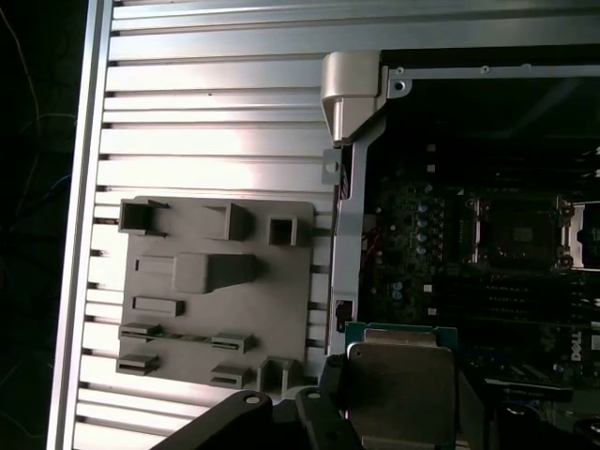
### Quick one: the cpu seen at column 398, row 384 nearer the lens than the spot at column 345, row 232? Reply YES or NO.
YES

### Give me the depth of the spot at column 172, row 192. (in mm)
About 433 mm from the camera.

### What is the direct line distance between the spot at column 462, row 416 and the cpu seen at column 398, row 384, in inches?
About 1.0 in.

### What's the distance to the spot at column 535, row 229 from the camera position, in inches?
It's 13.4 in away.

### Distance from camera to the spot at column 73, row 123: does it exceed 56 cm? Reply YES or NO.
YES

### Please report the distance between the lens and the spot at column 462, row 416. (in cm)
It's 13.4 cm away.

